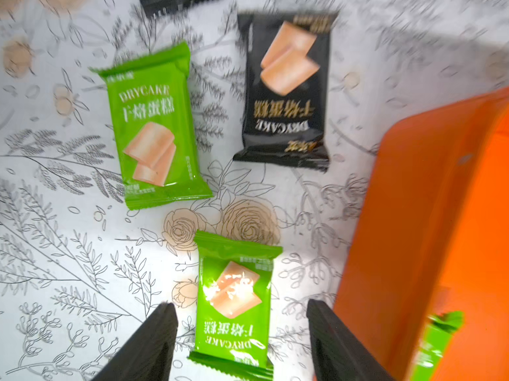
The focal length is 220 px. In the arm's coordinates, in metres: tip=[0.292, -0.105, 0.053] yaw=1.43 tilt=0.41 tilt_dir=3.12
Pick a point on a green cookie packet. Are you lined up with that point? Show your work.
Green cookie packet: at (235, 263)
Going straight down, the gripper lands at: (241, 275)
Error right in the picture: about -0.004 m
Error up in the picture: about 0.007 m
Picture right, in the arm's axes = (cos(yaw), sin(yaw)) = (cos(1.43), sin(1.43)) = (0.140, 0.990)
Picture up, in the arm's axes = (-sin(yaw), cos(yaw)) = (-0.990, 0.140)
Move = error right * picture right + error up * picture up = -0.004 * (0.140, 0.990) + 0.007 * (-0.990, 0.140) = (-0.007, -0.003) m
Target = tip + move = (0.292, -0.105) + (-0.007, -0.003) = (0.285, -0.108) m
Length of the move = sqrt((-0.007)^2 + (-0.003)^2) = 0.008 m
Lined up (within 0.02 m)? 0.008 < 0.02, so yes
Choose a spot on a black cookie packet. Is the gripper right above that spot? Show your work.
Black cookie packet: at (287, 39)
Going straight down, the gripper lands at: (241, 275)
Error right in the picture: about 0.024 m
Error up in the picture: about 0.120 m
Picture right, in the arm's axes = (cos(yaw), sin(yaw)) = (cos(1.43), sin(1.43)) = (0.140, 0.990)
Picture up, in the arm's axes = (-sin(yaw), cos(yaw)) = (-0.990, 0.140)
Move = error right * picture right + error up * picture up = 0.024 * (0.140, 0.990) + 0.120 * (-0.990, 0.140) = (-0.115, 0.041) m
Target = tip + move = (0.292, -0.105) + (-0.115, 0.041) = (0.177, -0.064) m
Length of the move = sqrt((-0.115)^2 + 0.041^2) = 0.122 m
Lined up (within 0.02 m)? 0.122 >= 0.02, so no
